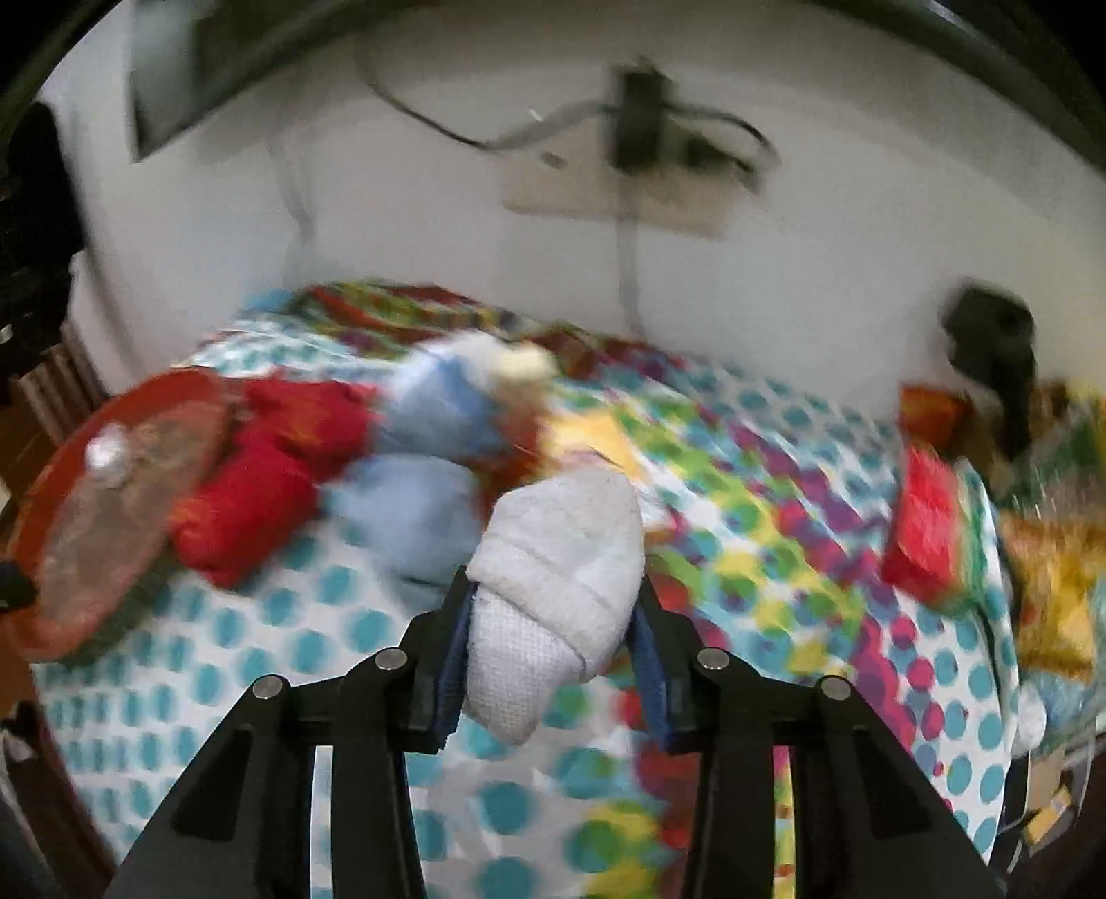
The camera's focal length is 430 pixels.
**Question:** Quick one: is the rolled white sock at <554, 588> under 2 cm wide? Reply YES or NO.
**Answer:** NO

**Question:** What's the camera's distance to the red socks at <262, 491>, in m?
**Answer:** roughly 0.185 m

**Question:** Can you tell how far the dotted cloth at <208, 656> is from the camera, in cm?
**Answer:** roughly 15.6 cm

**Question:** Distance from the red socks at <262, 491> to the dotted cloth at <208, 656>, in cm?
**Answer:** roughly 9.9 cm

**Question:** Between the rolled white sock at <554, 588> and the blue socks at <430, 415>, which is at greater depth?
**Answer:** the blue socks

